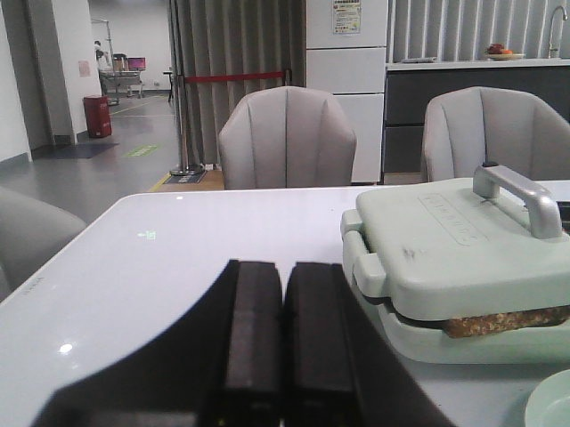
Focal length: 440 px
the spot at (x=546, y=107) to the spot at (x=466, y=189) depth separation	82.3 cm
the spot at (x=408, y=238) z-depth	42.0 cm
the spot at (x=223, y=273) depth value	10.7 cm
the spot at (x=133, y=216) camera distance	80.2 cm
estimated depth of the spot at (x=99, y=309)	50.7 cm
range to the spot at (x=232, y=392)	7.1 cm
